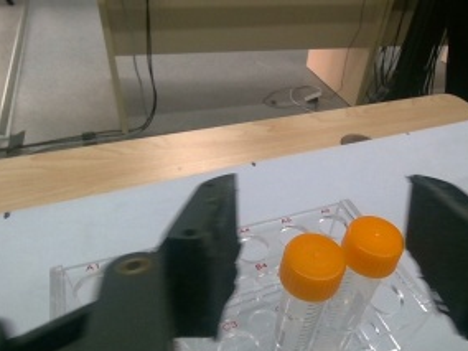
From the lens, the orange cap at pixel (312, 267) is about 111 millimetres away.
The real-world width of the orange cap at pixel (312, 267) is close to 20 millimetres.
